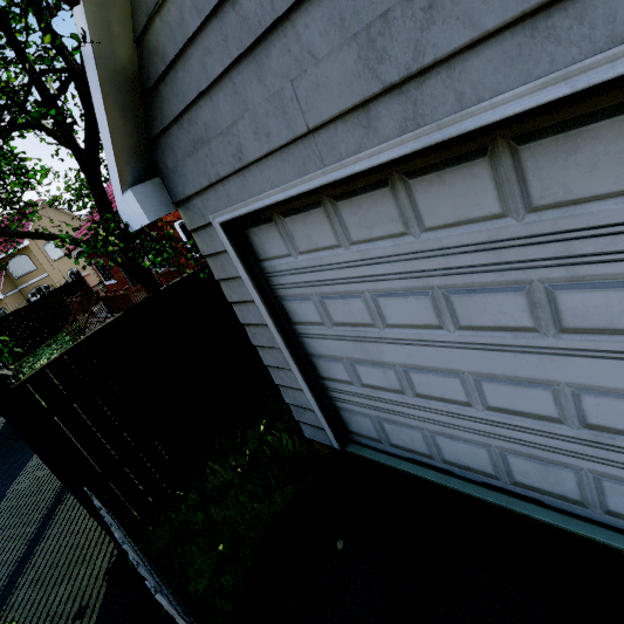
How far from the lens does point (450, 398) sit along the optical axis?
2613mm

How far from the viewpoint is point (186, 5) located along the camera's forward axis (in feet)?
6.28

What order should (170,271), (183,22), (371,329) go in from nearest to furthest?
(183,22) < (371,329) < (170,271)

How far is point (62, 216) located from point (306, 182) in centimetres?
4318

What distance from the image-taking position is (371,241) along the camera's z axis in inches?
88.0

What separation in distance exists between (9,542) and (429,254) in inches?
300

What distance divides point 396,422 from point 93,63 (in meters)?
3.36

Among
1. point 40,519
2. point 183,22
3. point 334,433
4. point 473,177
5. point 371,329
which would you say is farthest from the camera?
point 40,519

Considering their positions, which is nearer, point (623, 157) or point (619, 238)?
point (623, 157)

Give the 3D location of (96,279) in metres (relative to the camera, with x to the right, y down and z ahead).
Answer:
(-22.25, -3.42, 37.46)

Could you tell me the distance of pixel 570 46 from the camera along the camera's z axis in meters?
1.15

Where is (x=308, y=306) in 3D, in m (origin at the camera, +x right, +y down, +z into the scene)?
(-0.04, -0.05, 3.00)

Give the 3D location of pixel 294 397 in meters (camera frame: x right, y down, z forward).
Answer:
(-0.19, 0.85, 3.81)

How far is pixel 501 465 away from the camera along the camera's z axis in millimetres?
2683

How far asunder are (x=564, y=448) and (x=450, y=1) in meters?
2.32

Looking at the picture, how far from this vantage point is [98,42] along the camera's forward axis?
1992 millimetres

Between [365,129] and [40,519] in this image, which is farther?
[40,519]

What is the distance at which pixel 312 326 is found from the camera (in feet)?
10.3

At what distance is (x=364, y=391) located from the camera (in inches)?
126

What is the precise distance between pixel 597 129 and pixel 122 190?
3.10 metres

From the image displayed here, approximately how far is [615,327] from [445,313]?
0.75 metres

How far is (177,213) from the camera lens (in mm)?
12263
